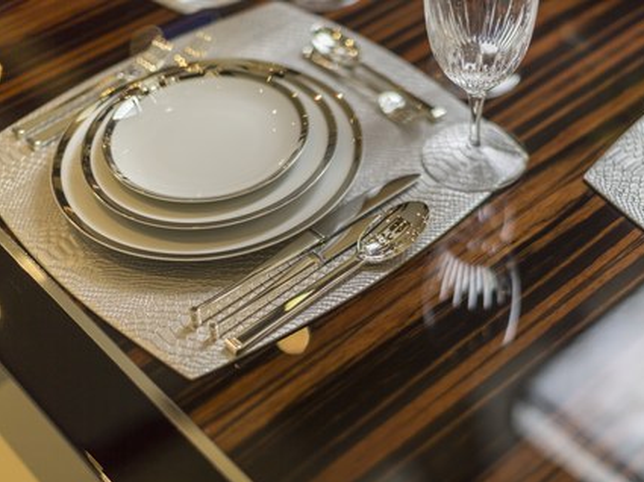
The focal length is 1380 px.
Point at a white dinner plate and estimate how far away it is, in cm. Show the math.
Location: (206, 238)
Edge pixels: (67, 217), (352, 181)
Size in pixels = √((352 − 67)² + (217 − 181)²) = 287 px
Physical size ≈ 24.2 cm
Distance from the camera = focal length × physical size ÷ size in pixels = 1380 × 24.2 ÷ 287 = 116.4 cm
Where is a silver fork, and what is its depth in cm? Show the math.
Location: (94, 91)
Edge pixels: (17, 137), (171, 44)
Size in pixels = √((171 − 17)² + (137 − 44)²) = 180 px
Physical size ≈ 17.7 cm
Distance from the camera = focal length × physical size ÷ size in pixels = 1380 × 17.7 ÷ 180 = 135.7 cm
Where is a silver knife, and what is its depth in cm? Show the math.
Location: (302, 244)
Edge pixels: (193, 320), (417, 175)
Size in pixels = √((417 − 193)² + (320 − 175)²) = 267 px
Physical size ≈ 22.5 cm
Distance from the camera = focal length × physical size ÷ size in pixels = 1380 × 22.5 ÷ 267 = 116.3 cm
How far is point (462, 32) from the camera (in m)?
1.217
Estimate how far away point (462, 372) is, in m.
1.073
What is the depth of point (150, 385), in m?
1.079
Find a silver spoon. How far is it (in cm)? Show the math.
Location: (365, 253)
Edge pixels: (231, 352), (428, 206)
Size in pixels = √((428 − 231)² + (352 − 206)²) = 245 px
Physical size ≈ 20.5 cm
Distance from the camera = focal length × physical size ÷ size in pixels = 1380 × 20.5 ÷ 245 = 115.5 cm
